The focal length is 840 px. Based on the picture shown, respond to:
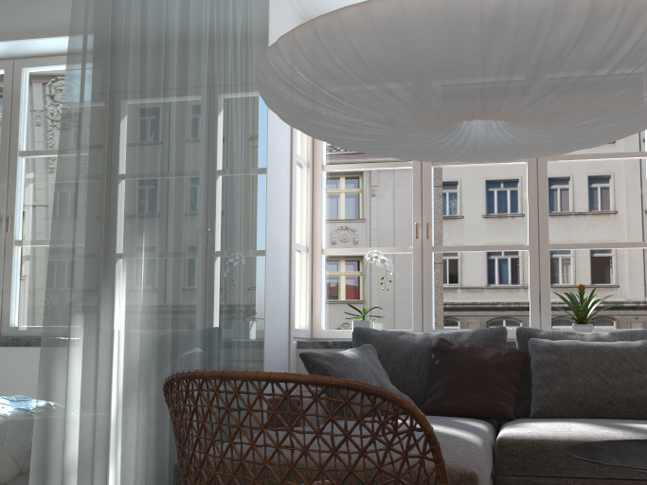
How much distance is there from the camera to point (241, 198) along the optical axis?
395 cm

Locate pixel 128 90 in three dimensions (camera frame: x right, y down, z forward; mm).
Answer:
(-655, -511, 2842)

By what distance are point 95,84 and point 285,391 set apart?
165 cm

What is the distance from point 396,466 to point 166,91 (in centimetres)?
161

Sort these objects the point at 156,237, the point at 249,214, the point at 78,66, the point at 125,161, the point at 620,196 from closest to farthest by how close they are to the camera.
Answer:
1. the point at 78,66
2. the point at 125,161
3. the point at 156,237
4. the point at 249,214
5. the point at 620,196

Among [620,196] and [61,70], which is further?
[620,196]

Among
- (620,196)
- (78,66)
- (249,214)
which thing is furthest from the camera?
(620,196)

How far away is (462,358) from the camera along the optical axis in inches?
164

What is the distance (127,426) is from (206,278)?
2.84 ft

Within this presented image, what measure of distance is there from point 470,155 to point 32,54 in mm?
1495

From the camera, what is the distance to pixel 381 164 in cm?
521

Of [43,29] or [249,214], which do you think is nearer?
[43,29]

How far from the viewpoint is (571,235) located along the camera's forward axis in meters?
57.9

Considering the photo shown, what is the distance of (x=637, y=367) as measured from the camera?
3.94m

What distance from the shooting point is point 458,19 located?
81.9 inches

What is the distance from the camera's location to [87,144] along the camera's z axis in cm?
257

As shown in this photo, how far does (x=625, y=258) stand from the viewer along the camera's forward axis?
5588 cm

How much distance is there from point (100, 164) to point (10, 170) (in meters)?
0.48

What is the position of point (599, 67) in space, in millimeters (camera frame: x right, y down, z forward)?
(728, -461, 2209)

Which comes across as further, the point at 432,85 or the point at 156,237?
the point at 156,237

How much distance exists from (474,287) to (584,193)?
10232 mm

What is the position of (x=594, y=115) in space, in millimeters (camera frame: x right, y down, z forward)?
(806, -379, 2486)

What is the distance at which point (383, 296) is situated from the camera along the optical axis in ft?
206
